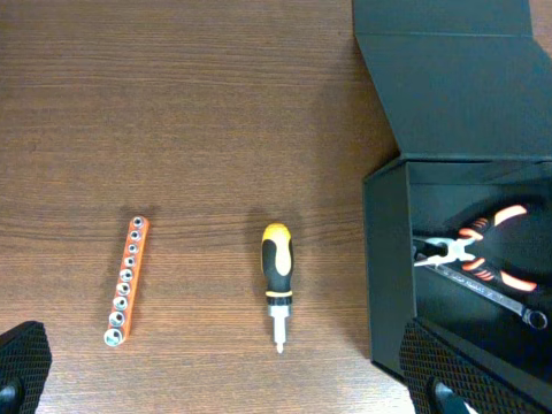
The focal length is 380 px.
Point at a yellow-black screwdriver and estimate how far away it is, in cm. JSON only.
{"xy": [276, 236], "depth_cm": 34.5}
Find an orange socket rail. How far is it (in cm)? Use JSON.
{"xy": [123, 304], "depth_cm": 34.7}
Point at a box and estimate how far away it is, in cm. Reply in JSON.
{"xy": [491, 115], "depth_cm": 33.6}
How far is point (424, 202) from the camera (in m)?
0.382
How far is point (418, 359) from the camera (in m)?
0.089
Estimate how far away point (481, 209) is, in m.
0.383
